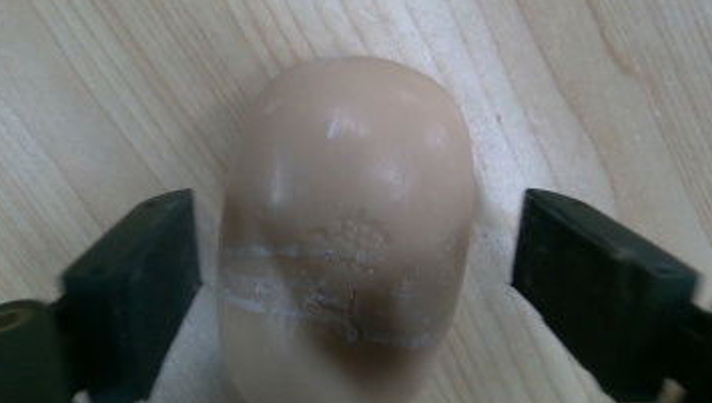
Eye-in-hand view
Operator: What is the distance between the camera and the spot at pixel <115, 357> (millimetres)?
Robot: Roughly 62 mm from the viewpoint.
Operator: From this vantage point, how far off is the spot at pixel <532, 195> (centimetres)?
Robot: Approximately 9.1 cm.
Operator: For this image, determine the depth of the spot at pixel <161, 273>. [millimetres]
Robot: That's 73 mm.
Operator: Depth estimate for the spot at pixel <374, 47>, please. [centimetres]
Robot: About 11.0 cm.
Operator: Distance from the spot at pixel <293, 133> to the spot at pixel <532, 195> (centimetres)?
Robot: 5.0 cm
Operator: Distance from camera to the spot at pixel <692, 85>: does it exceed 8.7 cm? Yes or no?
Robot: yes
